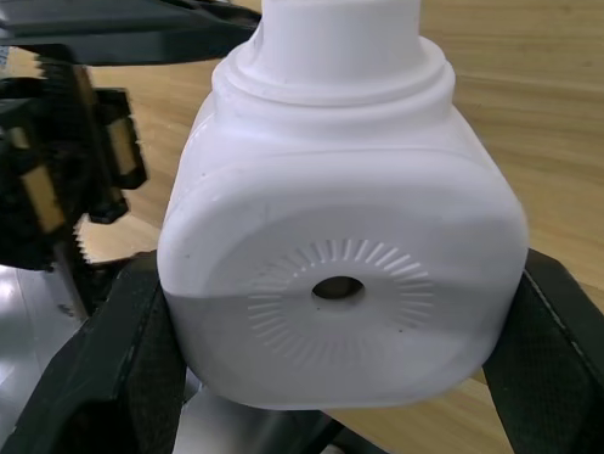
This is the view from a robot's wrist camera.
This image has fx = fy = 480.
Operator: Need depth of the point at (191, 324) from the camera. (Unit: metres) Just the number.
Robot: 0.077
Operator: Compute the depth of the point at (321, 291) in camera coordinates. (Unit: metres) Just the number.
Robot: 0.080
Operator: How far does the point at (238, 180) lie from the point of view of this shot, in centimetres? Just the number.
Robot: 6.3
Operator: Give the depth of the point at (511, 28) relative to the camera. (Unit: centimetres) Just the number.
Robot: 22.0
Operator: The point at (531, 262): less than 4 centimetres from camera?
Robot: Nope
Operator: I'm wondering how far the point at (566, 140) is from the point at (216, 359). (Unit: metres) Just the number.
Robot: 0.189
